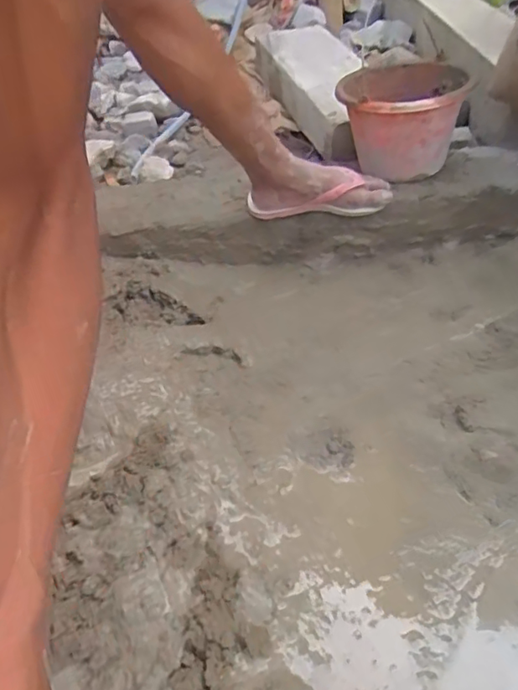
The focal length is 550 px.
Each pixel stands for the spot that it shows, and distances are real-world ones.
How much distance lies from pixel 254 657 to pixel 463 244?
801mm

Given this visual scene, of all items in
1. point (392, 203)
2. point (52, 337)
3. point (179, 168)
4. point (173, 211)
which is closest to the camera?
point (52, 337)

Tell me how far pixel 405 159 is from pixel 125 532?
748 millimetres

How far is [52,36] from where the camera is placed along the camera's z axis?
0.221 m

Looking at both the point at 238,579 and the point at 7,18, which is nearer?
the point at 7,18

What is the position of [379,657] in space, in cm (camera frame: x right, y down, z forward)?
(12.1, 31.4, 55.7)

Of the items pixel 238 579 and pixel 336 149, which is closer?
pixel 238 579

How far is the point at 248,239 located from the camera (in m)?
1.034

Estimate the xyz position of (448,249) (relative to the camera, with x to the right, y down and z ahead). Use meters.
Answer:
(0.348, -0.174, 1.017)

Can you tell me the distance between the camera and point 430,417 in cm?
76.7

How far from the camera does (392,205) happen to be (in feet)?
3.158

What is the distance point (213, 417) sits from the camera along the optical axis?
2.435 ft

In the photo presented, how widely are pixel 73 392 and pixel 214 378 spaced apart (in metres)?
0.520

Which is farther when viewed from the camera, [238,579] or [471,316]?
[471,316]

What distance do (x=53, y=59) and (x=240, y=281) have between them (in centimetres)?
81.0

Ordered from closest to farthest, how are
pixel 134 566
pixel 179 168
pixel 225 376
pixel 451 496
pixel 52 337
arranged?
pixel 52 337 → pixel 134 566 → pixel 451 496 → pixel 225 376 → pixel 179 168

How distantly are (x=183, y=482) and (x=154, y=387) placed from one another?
0.444 ft

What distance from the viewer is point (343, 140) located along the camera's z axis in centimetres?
109.8

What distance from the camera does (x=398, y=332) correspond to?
0.899 meters

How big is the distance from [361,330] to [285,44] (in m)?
0.870

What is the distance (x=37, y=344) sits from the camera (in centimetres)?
27.5

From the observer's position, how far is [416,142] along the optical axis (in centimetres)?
95.4

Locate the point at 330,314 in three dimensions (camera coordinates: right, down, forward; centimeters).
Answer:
(12.5, -5.3, 96.4)
